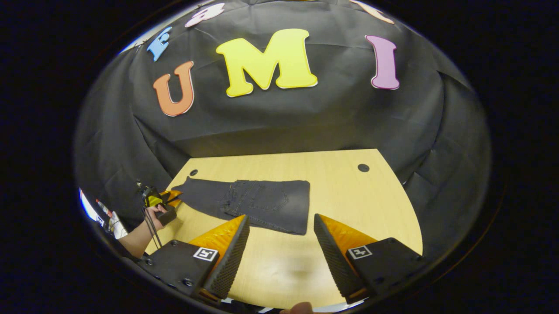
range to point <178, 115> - 57.8 centimetres.
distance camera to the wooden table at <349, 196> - 45.6 centimetres.
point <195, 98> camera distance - 52.4 centimetres.
